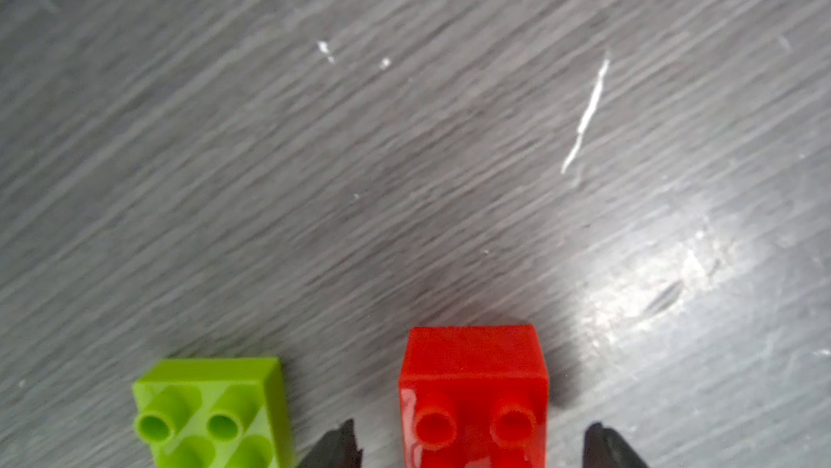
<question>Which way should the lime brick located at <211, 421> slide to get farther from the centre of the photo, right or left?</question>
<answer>left</answer>
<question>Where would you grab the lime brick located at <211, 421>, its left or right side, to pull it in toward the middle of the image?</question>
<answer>right</answer>
